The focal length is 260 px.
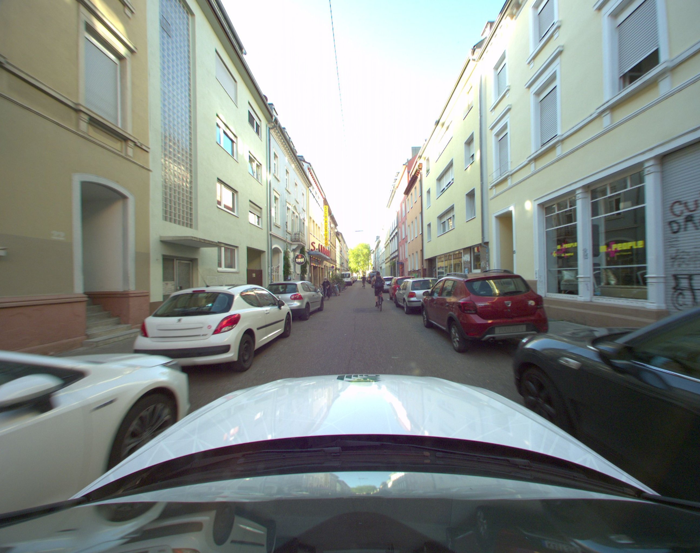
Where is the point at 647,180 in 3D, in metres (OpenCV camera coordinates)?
(5.96, -1.90, 5.34)

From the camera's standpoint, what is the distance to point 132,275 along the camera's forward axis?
7.02 meters

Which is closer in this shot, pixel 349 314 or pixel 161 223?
pixel 161 223

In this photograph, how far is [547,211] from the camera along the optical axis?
864 cm

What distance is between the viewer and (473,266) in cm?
1377

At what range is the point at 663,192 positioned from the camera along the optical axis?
5177mm

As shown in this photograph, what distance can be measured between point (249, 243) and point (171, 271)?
609 centimetres

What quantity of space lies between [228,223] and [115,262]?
567 cm

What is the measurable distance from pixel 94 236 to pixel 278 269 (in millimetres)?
13542

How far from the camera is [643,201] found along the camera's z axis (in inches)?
213

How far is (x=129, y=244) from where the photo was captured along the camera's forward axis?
6.96 metres

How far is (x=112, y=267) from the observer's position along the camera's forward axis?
6942mm

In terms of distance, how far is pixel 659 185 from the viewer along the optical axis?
17.2 feet

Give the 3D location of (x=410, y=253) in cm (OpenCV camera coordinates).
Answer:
(627, -243, 2978)

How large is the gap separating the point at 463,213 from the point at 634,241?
29.0ft

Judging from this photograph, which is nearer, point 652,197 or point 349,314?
point 652,197

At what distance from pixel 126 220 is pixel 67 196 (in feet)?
4.84

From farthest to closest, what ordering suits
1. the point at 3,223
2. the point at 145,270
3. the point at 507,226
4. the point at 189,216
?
1. the point at 507,226
2. the point at 189,216
3. the point at 145,270
4. the point at 3,223

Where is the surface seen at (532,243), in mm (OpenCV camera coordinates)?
(6015, -1040, 8883)

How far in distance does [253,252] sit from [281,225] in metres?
4.17

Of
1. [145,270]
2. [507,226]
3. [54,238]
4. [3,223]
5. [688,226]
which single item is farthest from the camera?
[507,226]

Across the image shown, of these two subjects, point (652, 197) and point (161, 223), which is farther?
point (161, 223)

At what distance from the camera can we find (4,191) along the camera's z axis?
14.8ft
